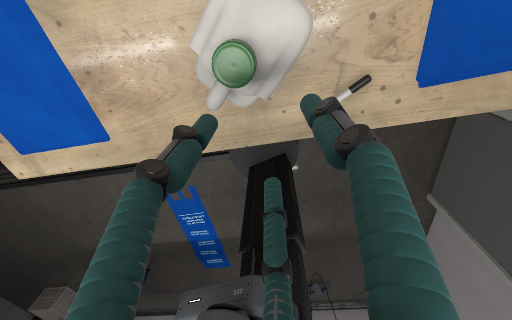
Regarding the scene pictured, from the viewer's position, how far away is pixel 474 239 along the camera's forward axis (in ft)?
4.523

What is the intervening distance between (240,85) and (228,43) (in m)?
0.042

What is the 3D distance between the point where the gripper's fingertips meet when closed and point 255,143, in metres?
0.430

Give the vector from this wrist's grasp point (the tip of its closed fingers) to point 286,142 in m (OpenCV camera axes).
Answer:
(0.179, -0.095, 1.109)

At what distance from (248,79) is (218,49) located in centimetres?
4.1

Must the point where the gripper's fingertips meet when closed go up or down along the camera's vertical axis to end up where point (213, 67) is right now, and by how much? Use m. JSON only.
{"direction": "up", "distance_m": 0.087}

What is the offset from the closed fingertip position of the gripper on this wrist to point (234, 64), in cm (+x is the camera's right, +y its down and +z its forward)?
(-2.8, -8.9, 5.3)

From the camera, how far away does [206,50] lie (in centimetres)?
25.0

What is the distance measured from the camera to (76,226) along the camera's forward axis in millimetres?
2202

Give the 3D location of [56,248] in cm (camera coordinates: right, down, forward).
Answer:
(-231.4, 102.7, 244.0)

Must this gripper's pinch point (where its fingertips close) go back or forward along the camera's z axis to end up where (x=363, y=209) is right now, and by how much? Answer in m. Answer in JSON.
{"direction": "back", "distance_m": 0.108}

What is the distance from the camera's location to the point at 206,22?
9.70 inches

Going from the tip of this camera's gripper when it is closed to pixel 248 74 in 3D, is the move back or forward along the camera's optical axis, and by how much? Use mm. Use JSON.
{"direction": "forward", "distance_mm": 58}

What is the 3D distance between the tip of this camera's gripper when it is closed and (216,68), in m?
0.113

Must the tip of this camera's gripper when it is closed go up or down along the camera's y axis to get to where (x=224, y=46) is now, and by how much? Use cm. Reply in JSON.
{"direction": "up", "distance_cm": 10.3}

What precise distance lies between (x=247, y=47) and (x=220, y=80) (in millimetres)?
44

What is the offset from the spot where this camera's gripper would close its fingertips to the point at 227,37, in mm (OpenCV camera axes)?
(-38, -126, 69)

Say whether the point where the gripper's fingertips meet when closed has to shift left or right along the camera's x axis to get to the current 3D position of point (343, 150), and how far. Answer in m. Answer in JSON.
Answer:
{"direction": "right", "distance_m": 0.028}

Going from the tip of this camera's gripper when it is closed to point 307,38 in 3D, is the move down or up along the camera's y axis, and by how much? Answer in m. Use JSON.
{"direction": "up", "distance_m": 0.138}

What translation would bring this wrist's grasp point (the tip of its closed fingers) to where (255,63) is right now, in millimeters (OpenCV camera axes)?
(-6, -92, 58)
